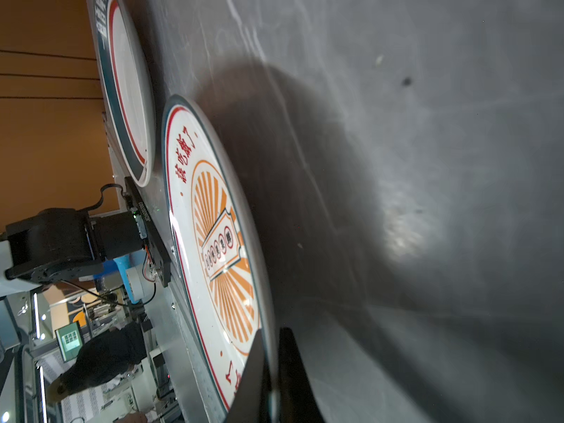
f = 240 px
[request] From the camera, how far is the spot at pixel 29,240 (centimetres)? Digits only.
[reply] 28.3
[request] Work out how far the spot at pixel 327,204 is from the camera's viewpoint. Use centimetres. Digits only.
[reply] 8.9
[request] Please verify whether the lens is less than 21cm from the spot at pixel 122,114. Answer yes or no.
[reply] No
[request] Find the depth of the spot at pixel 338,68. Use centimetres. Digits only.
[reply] 7.3
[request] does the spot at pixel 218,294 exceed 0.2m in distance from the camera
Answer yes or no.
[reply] No
